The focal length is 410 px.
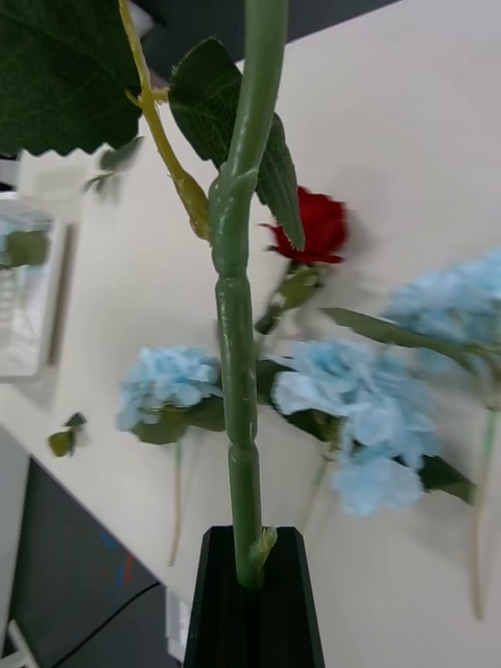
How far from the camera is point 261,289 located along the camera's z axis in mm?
489

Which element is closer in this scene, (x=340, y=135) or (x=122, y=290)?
(x=340, y=135)

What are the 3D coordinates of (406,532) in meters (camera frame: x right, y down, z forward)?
(0.143, 0.175, 0.360)

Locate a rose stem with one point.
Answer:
(238, 344)

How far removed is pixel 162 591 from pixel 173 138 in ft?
5.93

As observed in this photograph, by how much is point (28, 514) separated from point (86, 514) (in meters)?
0.77

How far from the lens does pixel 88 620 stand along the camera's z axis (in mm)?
2117

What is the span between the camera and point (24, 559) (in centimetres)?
268.5

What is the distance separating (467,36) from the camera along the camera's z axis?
351 millimetres

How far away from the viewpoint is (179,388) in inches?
19.07

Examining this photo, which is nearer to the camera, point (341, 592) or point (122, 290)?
point (341, 592)

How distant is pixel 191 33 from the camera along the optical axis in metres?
1.82

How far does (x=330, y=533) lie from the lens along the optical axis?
41.0cm

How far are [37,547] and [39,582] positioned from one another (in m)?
0.21

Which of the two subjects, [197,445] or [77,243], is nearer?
[197,445]

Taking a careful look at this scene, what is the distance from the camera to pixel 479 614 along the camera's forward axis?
319mm

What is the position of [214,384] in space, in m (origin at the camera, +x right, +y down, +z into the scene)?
(-0.037, 0.059, 0.494)

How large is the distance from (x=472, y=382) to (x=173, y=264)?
0.42m
